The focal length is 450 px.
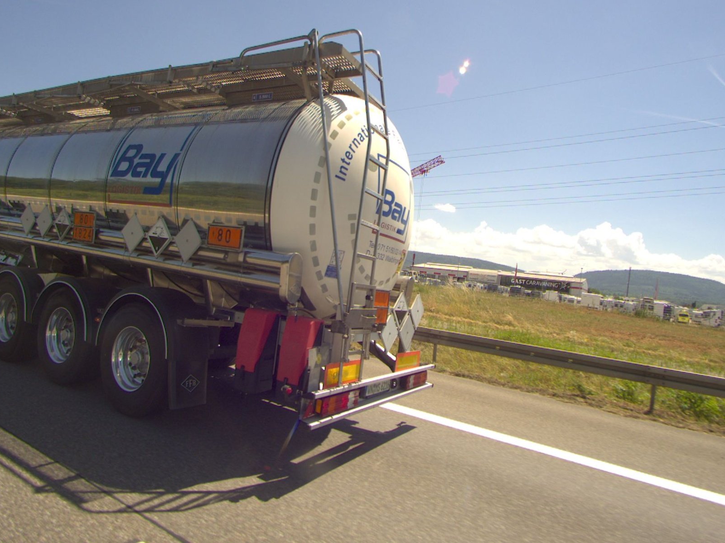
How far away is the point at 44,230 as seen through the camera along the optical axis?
538 centimetres

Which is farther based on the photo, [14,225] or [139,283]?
[14,225]

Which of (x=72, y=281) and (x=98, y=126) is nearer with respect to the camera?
(x=72, y=281)

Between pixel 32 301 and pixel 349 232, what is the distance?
14.3 ft

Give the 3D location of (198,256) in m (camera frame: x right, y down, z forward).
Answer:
(-1.42, -0.12, 3.85)

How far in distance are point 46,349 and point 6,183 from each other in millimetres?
2589

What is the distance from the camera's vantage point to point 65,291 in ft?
15.6

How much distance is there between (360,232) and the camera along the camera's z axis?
10.8 ft

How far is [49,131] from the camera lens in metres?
6.99

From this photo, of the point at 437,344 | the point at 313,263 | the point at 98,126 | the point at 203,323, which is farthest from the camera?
the point at 98,126

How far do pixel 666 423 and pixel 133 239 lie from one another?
311 inches

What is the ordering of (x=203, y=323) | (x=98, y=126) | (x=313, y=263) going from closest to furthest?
(x=313, y=263), (x=203, y=323), (x=98, y=126)

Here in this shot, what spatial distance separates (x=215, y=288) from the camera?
4.26 metres

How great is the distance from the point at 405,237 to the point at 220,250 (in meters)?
1.54

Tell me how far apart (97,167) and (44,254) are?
113 inches

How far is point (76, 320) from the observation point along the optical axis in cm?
459

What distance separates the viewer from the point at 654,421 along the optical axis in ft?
23.2

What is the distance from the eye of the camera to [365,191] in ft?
10.4

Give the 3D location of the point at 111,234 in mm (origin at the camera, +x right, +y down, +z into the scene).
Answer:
(-2530, -357, 4457)

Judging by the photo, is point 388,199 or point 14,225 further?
point 14,225

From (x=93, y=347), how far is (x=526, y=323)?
14.8 m

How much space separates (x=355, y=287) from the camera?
10.6 feet

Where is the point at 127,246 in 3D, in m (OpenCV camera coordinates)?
(-2.38, -0.24, 4.47)
